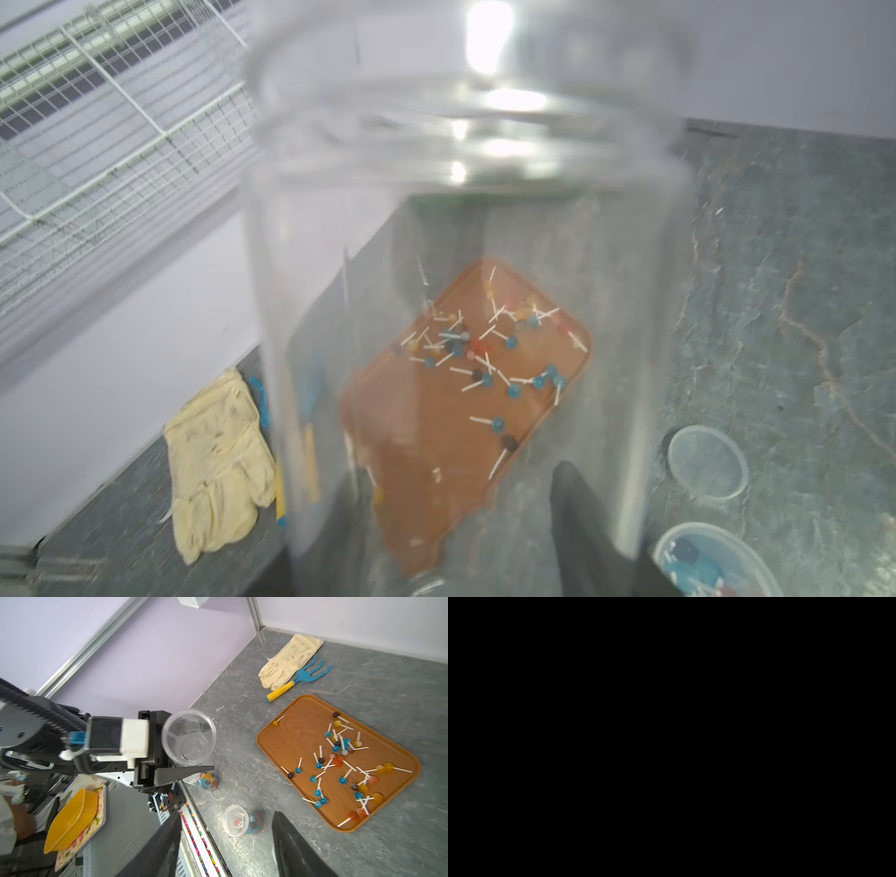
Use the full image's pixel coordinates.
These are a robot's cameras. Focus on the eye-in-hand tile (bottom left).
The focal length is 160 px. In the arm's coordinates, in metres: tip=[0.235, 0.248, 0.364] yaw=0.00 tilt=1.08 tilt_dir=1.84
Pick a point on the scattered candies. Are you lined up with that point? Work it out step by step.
Scattered candies: at (339, 762)
Going straight down, the gripper lands at: (292, 834)
Error right in the picture ≈ 0.134 m
Error up in the picture ≈ 0.138 m
Picture right, in the arm's axes = (cos(yaw), sin(yaw)) = (cos(0.00), sin(0.00)) = (1.000, 0.000)
Picture up, in the arm's axes = (-sin(yaw), cos(yaw)) = (0.000, 1.000)
Move = error right × picture right + error up × picture up = 0.134 × (1.000, 0.000) + 0.138 × (0.000, 1.000) = (0.134, 0.138) m
Goal = tip + move = (0.235, 0.248) + (0.134, 0.138) = (0.369, 0.386) m
Length of the move = √(0.134² + 0.138²) = 0.192 m
Lined up (within 0.02 m)? 0.192 ≥ 0.02, so no
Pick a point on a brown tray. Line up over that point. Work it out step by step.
Brown tray: at (290, 732)
Going straight down, the gripper lands at: (292, 834)
Error right in the picture ≈ 0.044 m
Error up in the picture ≈ 0.243 m
Picture right, in the arm's axes = (cos(yaw), sin(yaw)) = (cos(0.00), sin(0.00)) = (1.000, 0.000)
Picture up, in the arm's axes = (-sin(yaw), cos(yaw)) = (0.000, 1.000)
Move = error right × picture right + error up × picture up = 0.044 × (1.000, 0.000) + 0.243 × (0.000, 1.000) = (0.044, 0.243) m
Goal = tip + move = (0.235, 0.248) + (0.044, 0.243) = (0.279, 0.491) m
Length of the move = √(0.044² + 0.243²) = 0.247 m
Lined up to begin with (within 0.02 m)? 0.247 ≥ 0.02, so no
